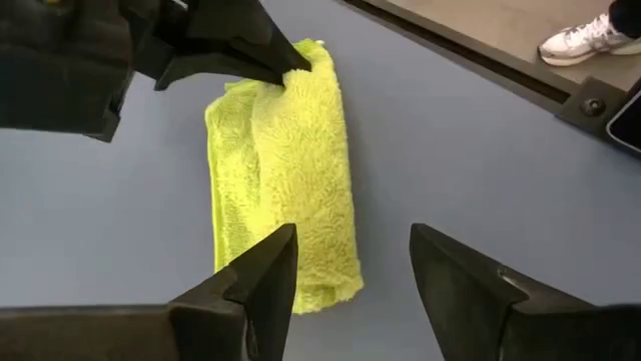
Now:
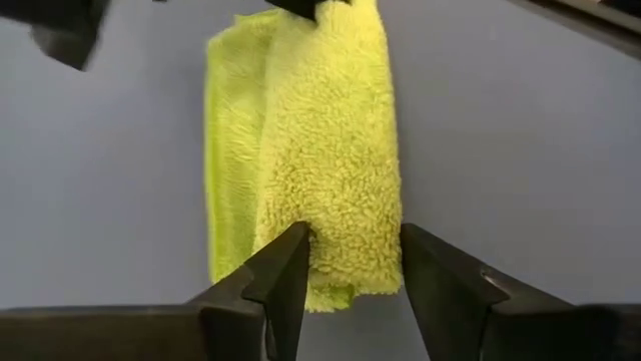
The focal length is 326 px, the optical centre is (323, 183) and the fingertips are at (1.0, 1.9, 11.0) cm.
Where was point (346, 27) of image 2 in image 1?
[308, 89]
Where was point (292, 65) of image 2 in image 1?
[270, 121]
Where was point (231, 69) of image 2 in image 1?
[225, 132]
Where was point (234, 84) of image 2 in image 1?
[228, 144]
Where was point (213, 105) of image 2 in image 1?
[213, 162]
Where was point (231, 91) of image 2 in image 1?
[226, 150]
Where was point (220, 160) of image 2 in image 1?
[222, 207]
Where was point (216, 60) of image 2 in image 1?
[213, 125]
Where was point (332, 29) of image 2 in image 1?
[297, 92]
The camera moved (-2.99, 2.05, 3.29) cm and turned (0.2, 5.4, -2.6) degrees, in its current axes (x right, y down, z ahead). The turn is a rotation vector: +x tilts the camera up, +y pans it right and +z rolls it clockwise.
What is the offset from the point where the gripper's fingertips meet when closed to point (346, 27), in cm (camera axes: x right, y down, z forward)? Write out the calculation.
Match in image 1: (308, 89)
Lens distortion: small
Without the rotation = (308, 89) rotated by (-0.2, -5.4, 2.6) degrees = (281, 88)
Disparity in x = 281 - 346 = -65 px
Pixels from centre = 281 - 323 = -42 px
Depth = (focal length · move right - pixels from centre · move ahead) / disparity = (326 · (-2.99) - (-42) · 3.29) / (-65) = (-974.74 - (-138.18)) / (-65) = -836.56 / (-65) = 12.9 cm
Right of the camera = (x - centre x) · depth / focal length = (346 - 323) · 12.9 / 326 = 0.9 cm
Down from the camera = (y - centre y) · depth / focal length = (27 - 183) · 12.9 / 326 = -6.2 cm
From the fingertips = (right, down, depth) - fingertips = (0.9, -6.2, 12.9) - (1.0, 1.9, 11.0) = (-0.1, -8.1, 1.9) cm
Would the fingertips close on that exact spot? no
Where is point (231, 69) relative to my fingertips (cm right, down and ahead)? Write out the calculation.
Match in image 1: (225, 132)
Lens distortion: small
Without the rotation = (225, 132) rotated by (-0.2, -5.4, 2.6) degrees = (193, 126)
Disparity in y = 126 - 69 = 57 px
Pixels from centre = 126 - 183 = -57 px
Depth = (focal length · move down - pixels from centre · move ahead) / disparity = (326 · 2.05 - (-57) · 3.29) / 57 = (668.3 - (-187.53)) / 57 = 855.83 / 57 = 15.0 cm
Right of the camera = (x - centre x) · depth / focal length = (231 - 323) · 15.0 / 326 = -4.2 cm
Down from the camera = (y - centre y) · depth / focal length = (69 - 183) · 15.0 / 326 = -5.2 cm
From the fingertips = (right, down, depth) - fingertips = (-4.2, -5.2, 15.0) - (1.0, 1.9, 11.0) = (-5.2, -7.1, 4.0) cm
Would the fingertips close on that exact spot? no
